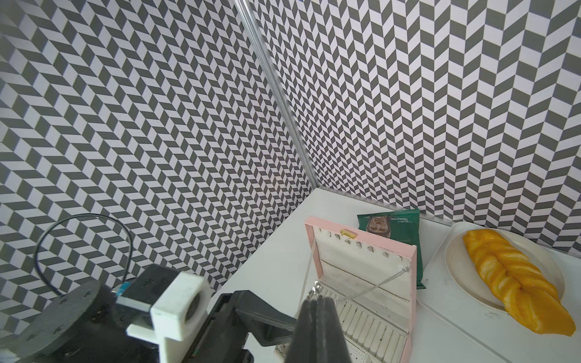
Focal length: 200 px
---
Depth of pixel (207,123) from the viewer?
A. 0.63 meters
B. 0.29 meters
A

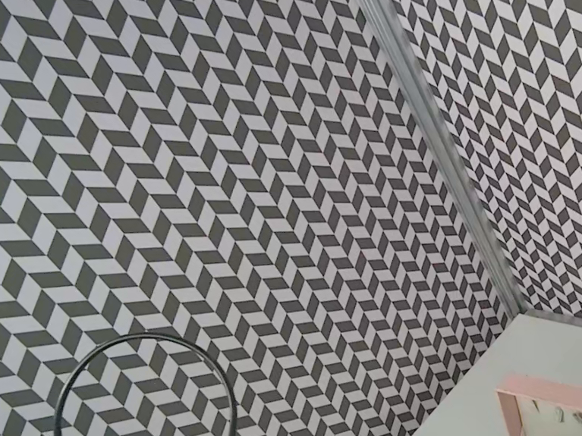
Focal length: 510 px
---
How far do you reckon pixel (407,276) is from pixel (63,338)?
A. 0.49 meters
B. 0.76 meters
A

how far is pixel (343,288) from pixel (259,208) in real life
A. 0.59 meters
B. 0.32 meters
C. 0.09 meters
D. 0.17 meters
D

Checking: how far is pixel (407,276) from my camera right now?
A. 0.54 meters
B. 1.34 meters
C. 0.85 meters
C

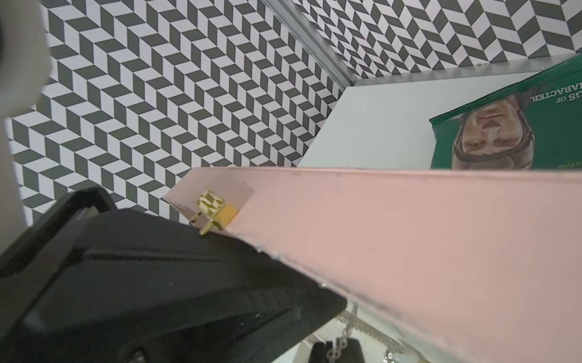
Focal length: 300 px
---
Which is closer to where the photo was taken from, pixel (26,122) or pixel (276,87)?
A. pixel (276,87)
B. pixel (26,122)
B

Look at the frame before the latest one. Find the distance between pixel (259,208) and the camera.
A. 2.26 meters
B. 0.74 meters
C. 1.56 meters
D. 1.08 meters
B

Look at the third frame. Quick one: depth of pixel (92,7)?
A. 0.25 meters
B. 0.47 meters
B

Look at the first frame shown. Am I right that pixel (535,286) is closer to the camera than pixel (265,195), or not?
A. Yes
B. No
A

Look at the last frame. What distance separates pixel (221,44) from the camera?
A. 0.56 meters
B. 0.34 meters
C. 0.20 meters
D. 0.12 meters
A

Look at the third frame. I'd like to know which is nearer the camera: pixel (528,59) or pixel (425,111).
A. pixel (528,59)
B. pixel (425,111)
A

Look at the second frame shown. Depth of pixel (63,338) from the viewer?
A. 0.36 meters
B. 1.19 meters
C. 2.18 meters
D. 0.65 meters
D

